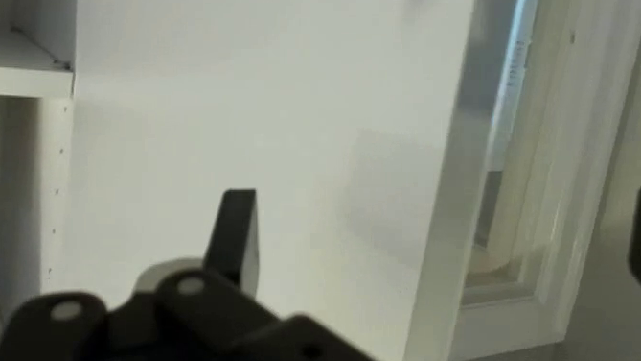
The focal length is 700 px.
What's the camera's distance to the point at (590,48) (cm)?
120.5 centimeters
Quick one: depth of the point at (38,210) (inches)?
22.9 inches
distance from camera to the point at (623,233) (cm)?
123.5 centimeters
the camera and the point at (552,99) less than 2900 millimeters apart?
yes
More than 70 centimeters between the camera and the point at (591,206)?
yes
